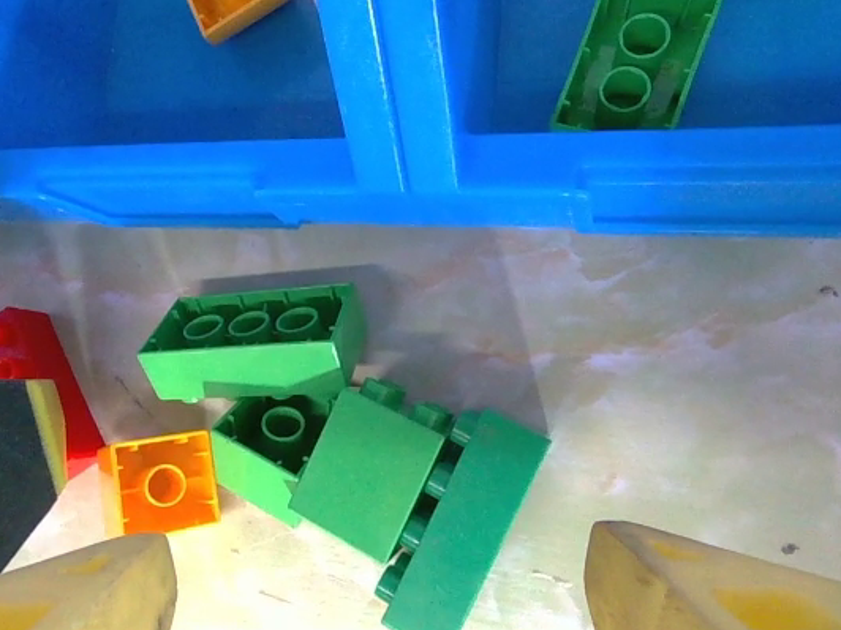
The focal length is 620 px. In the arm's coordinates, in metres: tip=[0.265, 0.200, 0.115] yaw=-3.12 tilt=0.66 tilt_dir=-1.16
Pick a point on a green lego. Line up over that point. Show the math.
Green lego: at (637, 51)
Going straight down, the gripper lands at: (458, 498)
Error right in the picture ≈ 0.056 m
Error up in the picture ≈ 0.123 m
Picture right, in the arm's axes = (cos(yaw), sin(yaw)) = (cos(-3.12), sin(-3.12)) = (-1.000, -0.022)
Picture up, in the arm's axes = (-sin(yaw), cos(yaw)) = (0.022, -1.000)
Move = error right × picture right + error up × picture up = 0.056 × (-1.000, -0.022) + 0.123 × (0.022, -1.000) = (-0.053, -0.124) m
Target = tip + move = (0.265, 0.200) + (-0.053, -0.124) = (0.212, 0.076) m
Length of the move = √((-0.053)² + (-0.124)²) = 0.135 m
Already lined up (within 0.02 m)? 0.135 ≥ 0.02, so no
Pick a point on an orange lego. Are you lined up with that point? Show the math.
Orange lego: at (163, 485)
Going straight down, the gripper lands at: (458, 498)
Error right in the picture ≈ -0.098 m
Error up in the picture ≈ 0.002 m
Picture right, in the arm's axes = (cos(yaw), sin(yaw)) = (cos(-3.12), sin(-3.12)) = (-1.000, -0.022)
Picture up, in the arm's axes = (-sin(yaw), cos(yaw)) = (0.022, -1.000)
Move = error right × picture right + error up × picture up = -0.098 × (-1.000, -0.022) + 0.002 × (0.022, -1.000) = (0.098, 0.000) m
Target = tip + move = (0.265, 0.200) + (0.098, 0.000) = (0.363, 0.200) m
Length of the move = √(0.098² + 0.000²) = 0.098 m
Lined up (within 0.02 m)? 0.098 ≥ 0.02, so no
